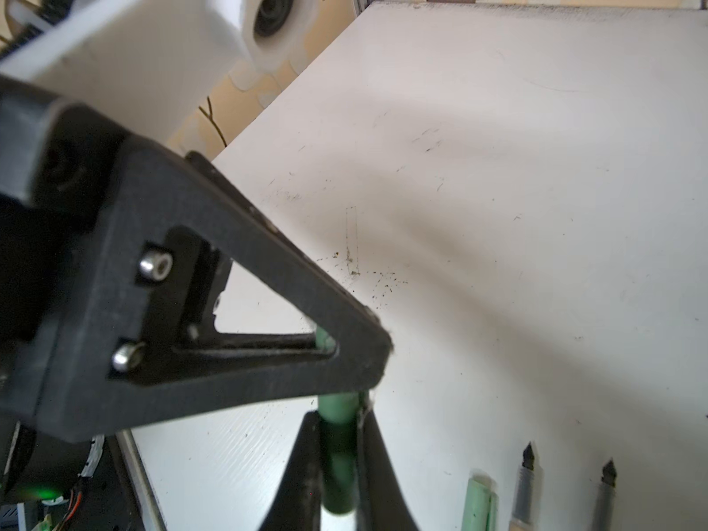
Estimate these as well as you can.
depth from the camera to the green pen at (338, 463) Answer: Maybe 8.8 cm.
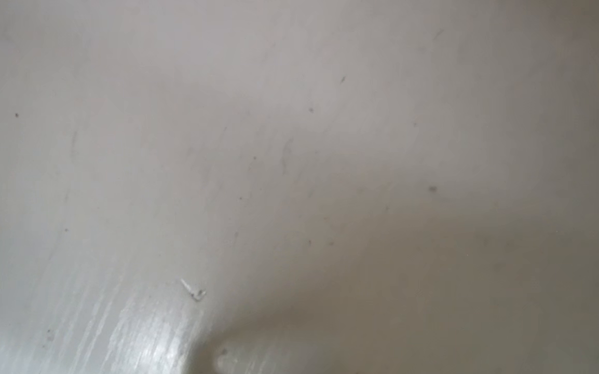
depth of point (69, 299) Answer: Maybe 9.7 cm.
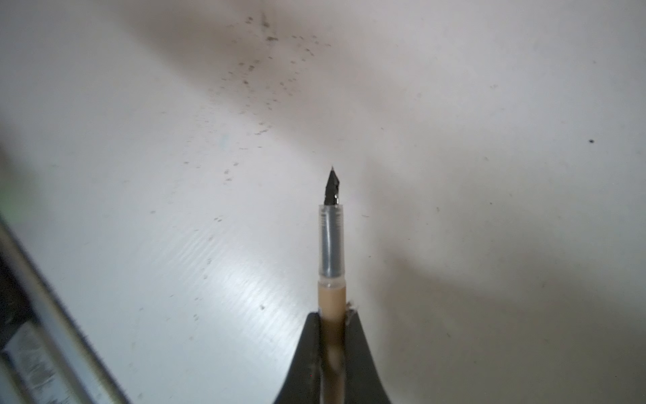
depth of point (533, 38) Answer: Maybe 17.3 cm.
